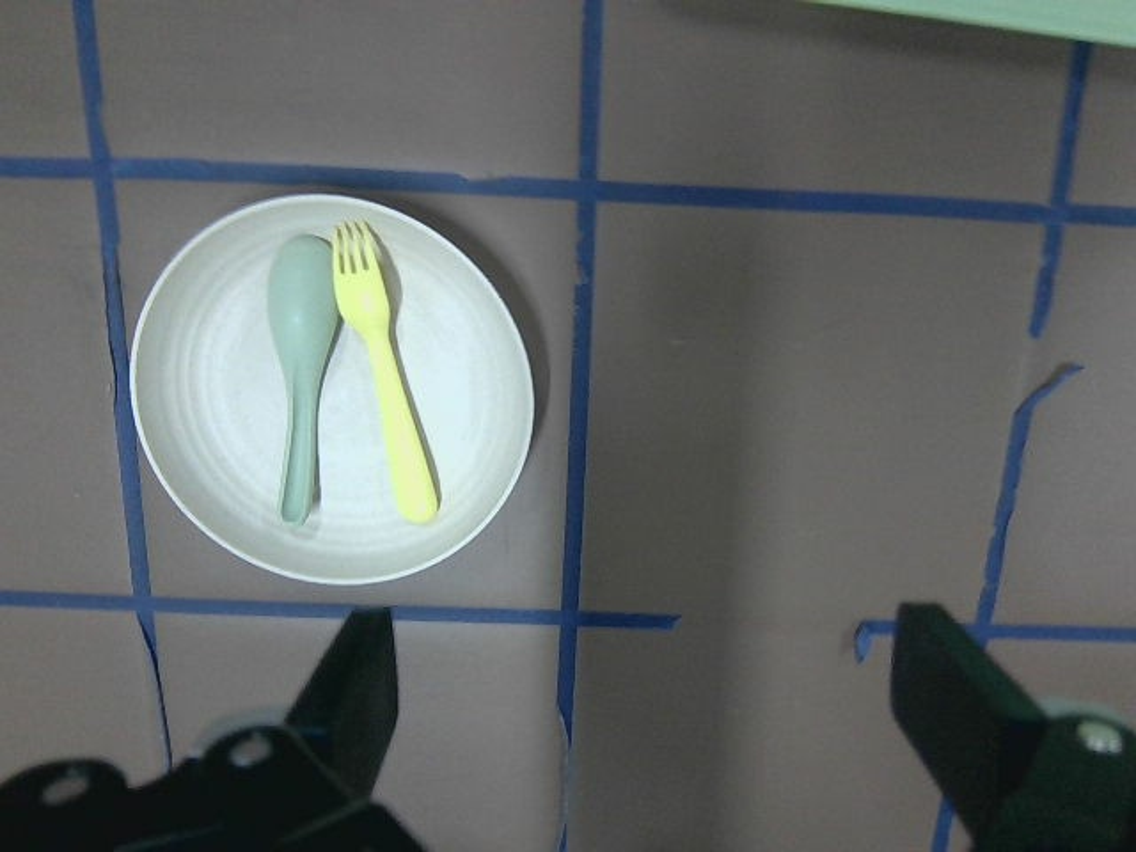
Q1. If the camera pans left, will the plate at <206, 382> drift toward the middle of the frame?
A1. yes

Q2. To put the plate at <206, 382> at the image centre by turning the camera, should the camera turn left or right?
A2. left

